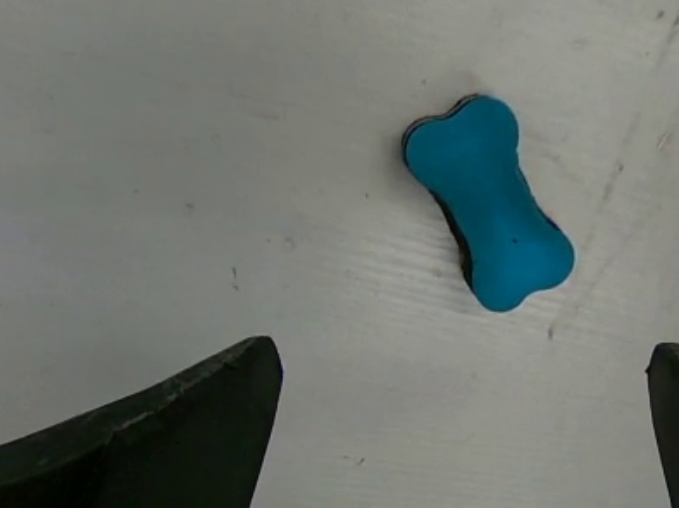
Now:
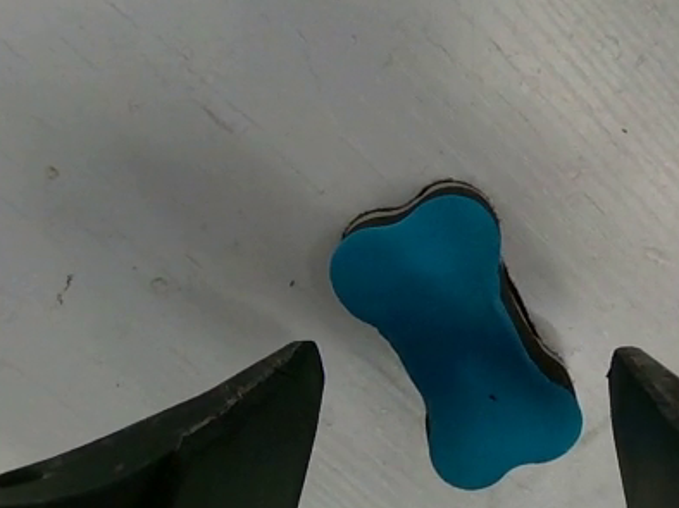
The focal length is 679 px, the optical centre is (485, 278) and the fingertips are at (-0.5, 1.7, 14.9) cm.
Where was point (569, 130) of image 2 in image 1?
out of view
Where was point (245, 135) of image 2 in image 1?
[287, 115]
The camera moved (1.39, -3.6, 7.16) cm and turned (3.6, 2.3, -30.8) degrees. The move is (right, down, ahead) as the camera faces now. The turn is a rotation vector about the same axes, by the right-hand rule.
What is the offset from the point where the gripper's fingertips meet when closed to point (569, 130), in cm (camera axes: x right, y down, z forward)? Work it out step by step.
In image 1: out of view, so can't triangulate
Depth by eye ≈ 15.9 cm
Right of the camera = (x − centre x) × depth ÷ focal length = (569 − 485) × 15.9 ÷ 679 = 2.0 cm
Down from the camera = (y − centre y) × depth ÷ focal length = (130 − 278) × 15.9 ÷ 679 = -3.5 cm
From the fingertips = (right, down, depth) − fingertips = (2.0, -3.5, 15.9) − (-0.5, 1.7, 14.9) = (2.5, -5.2, 1.0) cm
Would the fingertips close on that exact spot? no
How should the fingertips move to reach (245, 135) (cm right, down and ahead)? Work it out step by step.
In image 1: (287, 115)
Lens distortion: small
Without the rotation = (287, 115) rotated by (-3.6, -2.3, 30.8) degrees = (362, 72)
Disparity in x = 362 − 245 = 117 px
Pixels from centre = 362 − 485 = -123 px
Depth = (focal length × move right − pixels from centre × move ahead) ÷ disparity = (679 × 1.39 − (-123) × 7.16) ÷ 117 = (943.81 − (-880.68)) ÷ 117 = 1824.49 ÷ 117 = 15.6 cm
Right of the camera = (x − centre x) × depth ÷ focal length = (245 − 485) × 15.6 ÷ 679 = -5.5 cm
Down from the camera = (y − centre y) × depth ÷ focal length = (135 − 278) × 15.6 ÷ 679 = -3.3 cm
From the fingertips = (right, down, depth) − fingertips = (-5.5, -3.3, 15.6) − (-0.5, 1.7, 14.9) = (-5.0, -5.0, 0.7) cm
Would the fingertips close on that exact spot? no
